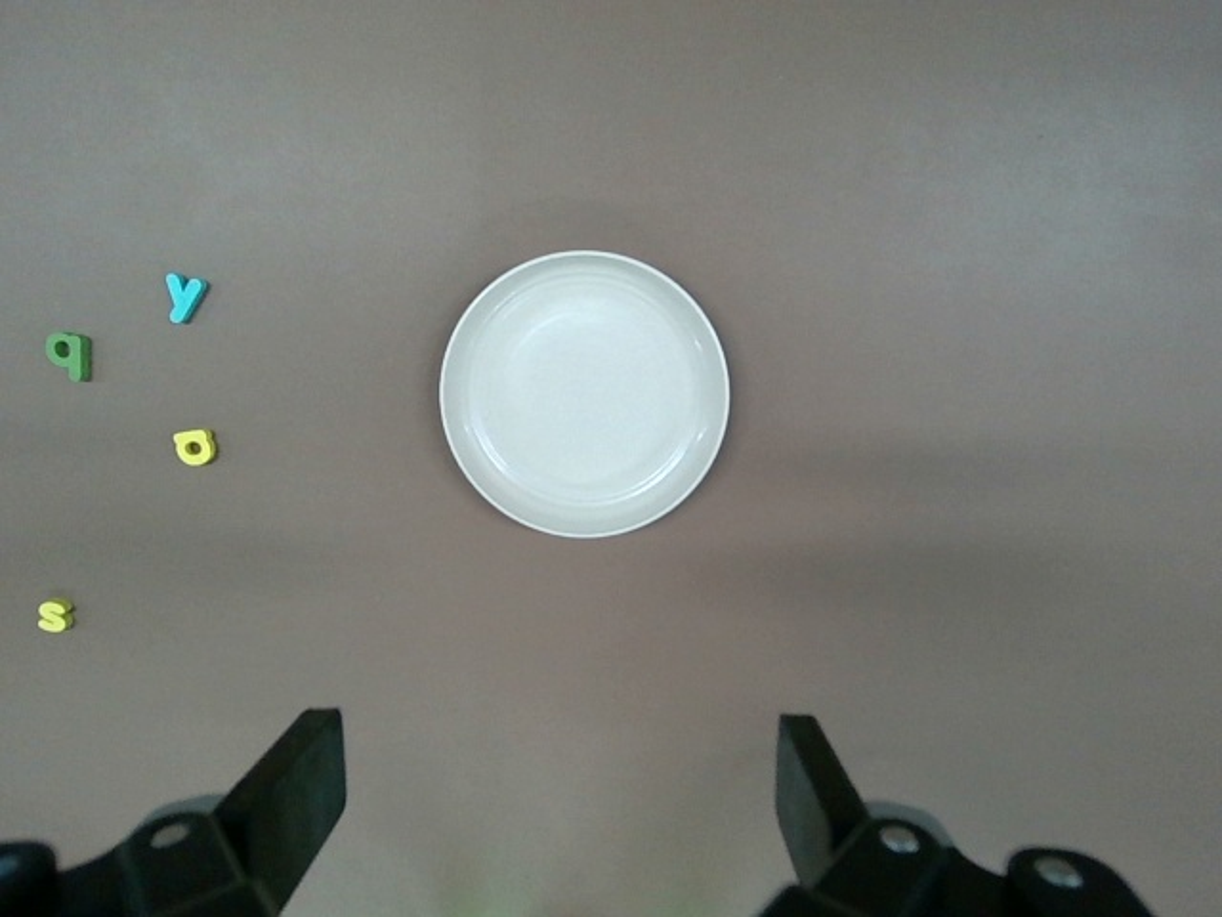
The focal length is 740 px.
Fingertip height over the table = 381 millimeters.
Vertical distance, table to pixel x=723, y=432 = 24 millimeters.
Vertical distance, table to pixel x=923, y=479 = 0 millimeters.
